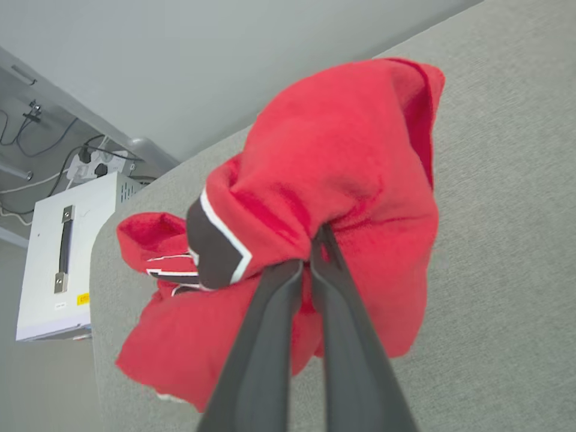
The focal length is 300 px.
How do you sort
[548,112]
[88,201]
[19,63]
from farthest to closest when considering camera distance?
1. [88,201]
2. [19,63]
3. [548,112]

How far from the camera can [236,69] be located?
1.686 feet

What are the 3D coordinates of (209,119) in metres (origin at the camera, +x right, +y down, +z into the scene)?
(-0.161, -0.200, 0.600)

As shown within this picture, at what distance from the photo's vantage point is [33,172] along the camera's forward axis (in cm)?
106.8

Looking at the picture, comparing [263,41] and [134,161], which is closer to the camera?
[263,41]

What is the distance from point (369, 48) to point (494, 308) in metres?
0.521

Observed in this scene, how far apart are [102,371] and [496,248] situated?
0.416m

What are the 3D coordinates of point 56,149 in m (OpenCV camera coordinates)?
(-0.862, -0.247, 1.074)

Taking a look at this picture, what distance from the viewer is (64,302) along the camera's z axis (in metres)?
0.604

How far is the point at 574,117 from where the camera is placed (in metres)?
0.245

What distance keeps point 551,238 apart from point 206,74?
1.720ft

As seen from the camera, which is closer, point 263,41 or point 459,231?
point 459,231

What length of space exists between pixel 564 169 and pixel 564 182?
0.012 meters

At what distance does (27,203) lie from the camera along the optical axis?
3.352ft

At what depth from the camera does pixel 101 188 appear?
0.687 m

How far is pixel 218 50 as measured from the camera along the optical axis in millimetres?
473

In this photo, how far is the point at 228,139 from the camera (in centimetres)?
39.2

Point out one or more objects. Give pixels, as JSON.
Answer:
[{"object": "bunched garment", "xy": [343, 156]}]
